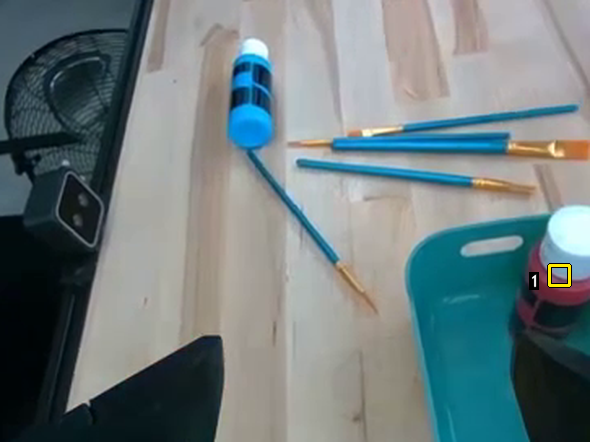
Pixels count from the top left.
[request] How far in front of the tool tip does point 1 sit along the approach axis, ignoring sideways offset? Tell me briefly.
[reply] Roughly 12 cm ahead of the tips.
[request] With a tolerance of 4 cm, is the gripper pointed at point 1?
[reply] No.
